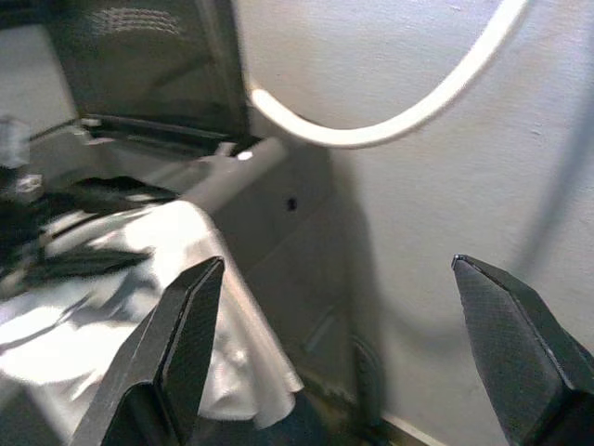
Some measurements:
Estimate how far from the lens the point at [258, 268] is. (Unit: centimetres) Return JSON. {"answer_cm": 40.3}
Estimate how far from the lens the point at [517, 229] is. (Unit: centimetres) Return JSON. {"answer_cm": 42.3}
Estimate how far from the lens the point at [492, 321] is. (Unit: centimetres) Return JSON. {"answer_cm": 9.0}
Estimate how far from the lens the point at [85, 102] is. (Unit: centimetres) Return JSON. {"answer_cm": 60.8}
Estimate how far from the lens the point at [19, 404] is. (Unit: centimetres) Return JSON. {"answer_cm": 23.7}
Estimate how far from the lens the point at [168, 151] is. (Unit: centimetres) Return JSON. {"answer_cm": 49.0}
